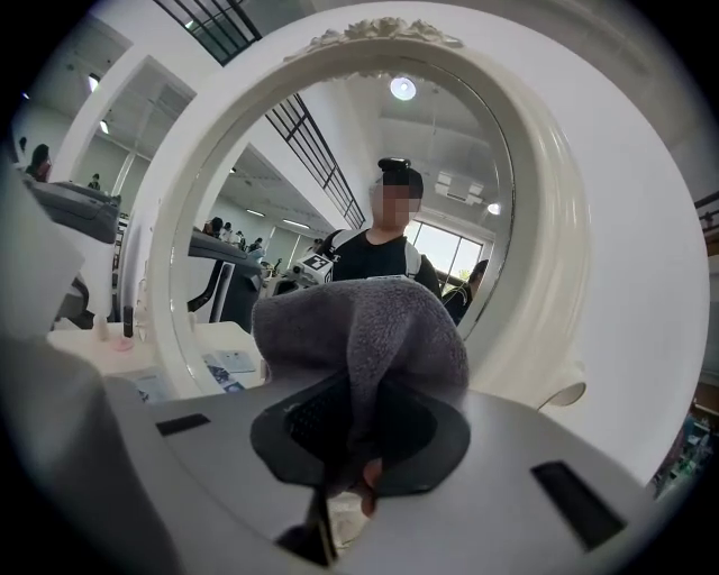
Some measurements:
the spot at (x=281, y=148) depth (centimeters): 217.1
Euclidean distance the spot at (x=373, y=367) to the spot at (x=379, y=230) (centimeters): 60.1
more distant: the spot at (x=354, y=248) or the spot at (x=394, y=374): spot at (x=354, y=248)
